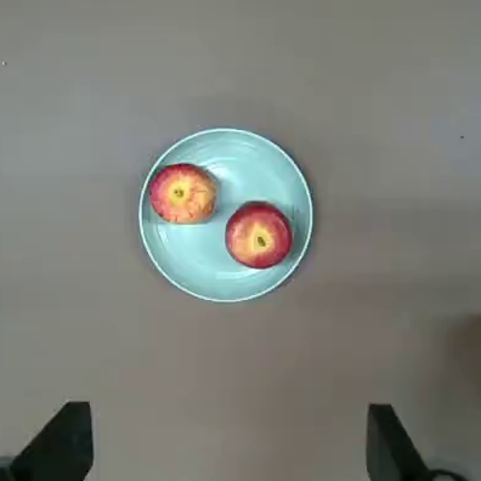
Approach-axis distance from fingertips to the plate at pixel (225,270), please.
414 mm
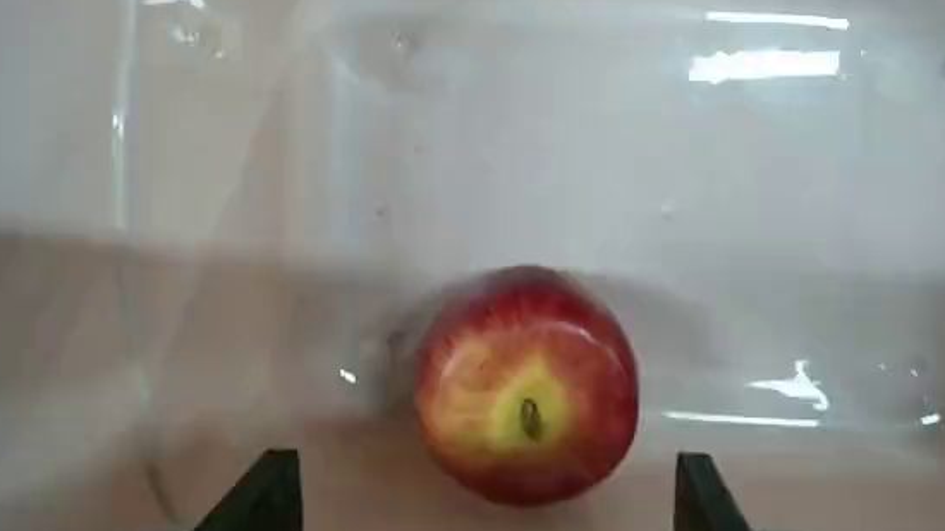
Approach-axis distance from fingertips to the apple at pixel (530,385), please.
46 mm
